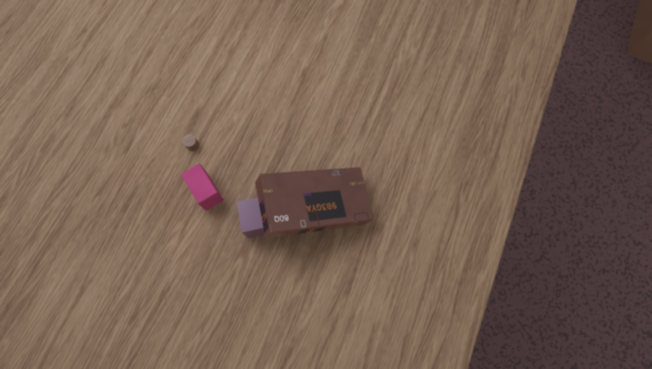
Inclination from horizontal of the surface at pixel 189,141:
1 degree
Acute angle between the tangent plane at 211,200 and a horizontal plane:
89 degrees
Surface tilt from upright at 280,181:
67 degrees
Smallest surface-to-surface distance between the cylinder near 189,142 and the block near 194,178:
1.6 inches
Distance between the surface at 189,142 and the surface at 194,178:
2.8 inches
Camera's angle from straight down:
17 degrees
